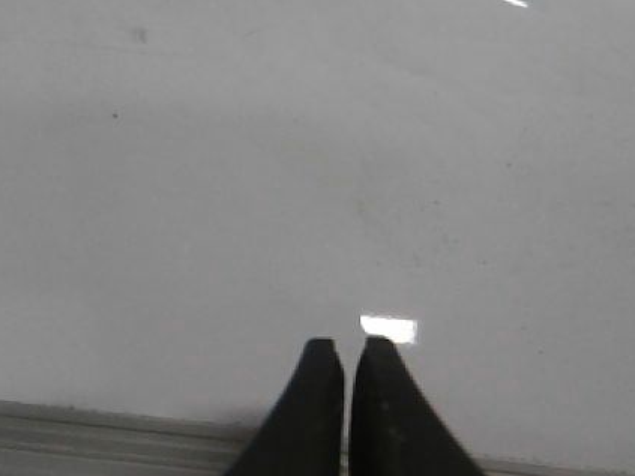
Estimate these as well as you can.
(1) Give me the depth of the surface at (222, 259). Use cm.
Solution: 16.1 centimetres.
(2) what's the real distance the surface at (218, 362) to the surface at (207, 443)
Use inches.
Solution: 0.6 inches.
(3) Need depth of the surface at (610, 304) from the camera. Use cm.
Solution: 15.9 centimetres.
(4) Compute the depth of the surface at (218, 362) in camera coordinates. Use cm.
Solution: 16.1 centimetres.
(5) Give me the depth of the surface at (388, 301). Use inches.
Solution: 6.3 inches.
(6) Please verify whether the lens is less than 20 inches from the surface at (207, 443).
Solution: Yes.
